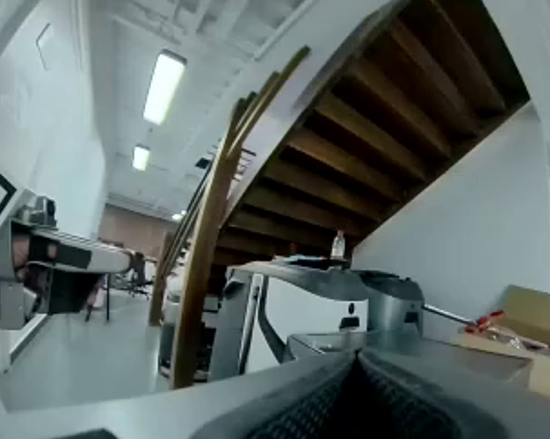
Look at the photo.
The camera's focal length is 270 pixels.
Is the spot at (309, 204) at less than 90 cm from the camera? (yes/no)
No

